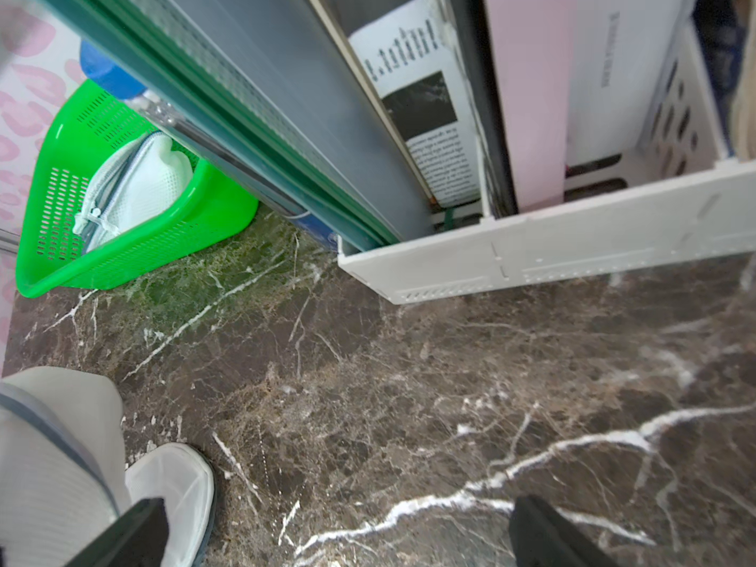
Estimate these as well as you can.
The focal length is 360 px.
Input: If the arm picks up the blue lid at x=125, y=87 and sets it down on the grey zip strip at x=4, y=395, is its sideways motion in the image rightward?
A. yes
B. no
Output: B
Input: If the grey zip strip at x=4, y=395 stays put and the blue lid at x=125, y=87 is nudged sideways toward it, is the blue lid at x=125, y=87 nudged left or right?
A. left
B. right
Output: A
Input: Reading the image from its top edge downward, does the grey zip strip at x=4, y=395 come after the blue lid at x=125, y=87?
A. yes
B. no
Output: A
